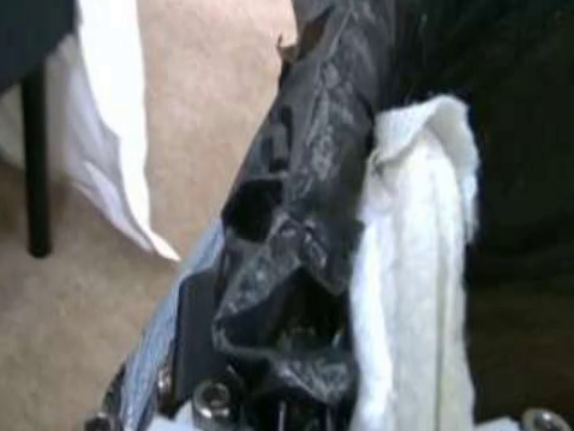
> What is the distance between the camera and the point at (40,256)?
61.1 centimeters
> What distance separates the point at (261,377) from the camera?
9.4 centimeters
> Camera-to-point at (408,415) range?
8.6 centimeters
> How far away does the point at (288,402) sit from the point where this was shot?
9.2 centimeters
> What's farther from the viewpoint: the point at (243,3) or the point at (285,315)?
the point at (243,3)
> How far is the point at (29,281) from where the picture was taken?
58.9 centimeters
